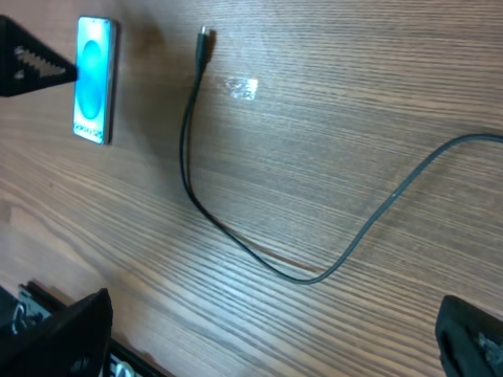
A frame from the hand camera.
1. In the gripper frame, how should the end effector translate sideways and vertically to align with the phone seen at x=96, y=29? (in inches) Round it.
The gripper should go 8 in to the left and 3 in up.
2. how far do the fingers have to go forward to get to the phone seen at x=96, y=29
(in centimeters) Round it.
36 cm forward.
